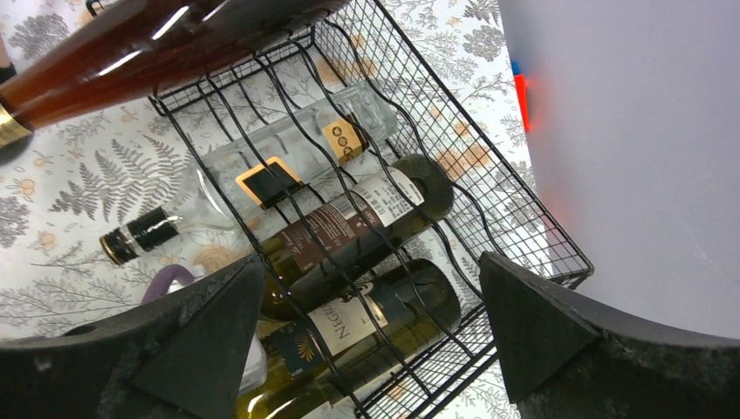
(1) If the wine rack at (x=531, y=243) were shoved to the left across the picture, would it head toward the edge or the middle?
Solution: The middle
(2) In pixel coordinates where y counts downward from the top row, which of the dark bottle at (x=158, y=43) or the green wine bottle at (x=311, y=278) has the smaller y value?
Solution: The dark bottle
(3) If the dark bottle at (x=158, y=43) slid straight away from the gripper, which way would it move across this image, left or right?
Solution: Left
